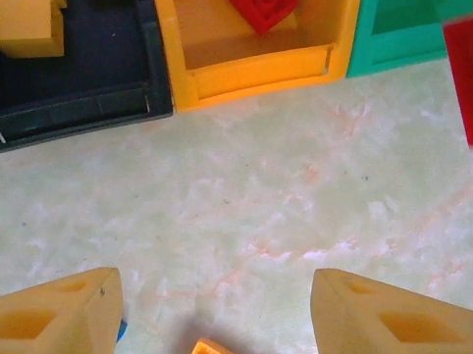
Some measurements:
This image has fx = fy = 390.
<question>Using clock directions with 12 straight ahead, is the black bin near (74,108) nearer 3 o'clock or 9 o'clock for someone behind the camera facing the same way?</question>
<answer>9 o'clock</answer>
<question>Moving sideways, through which edge could the black bin near (74,108) leave the frame after the shorter trip: right or left?</question>
<answer>left</answer>
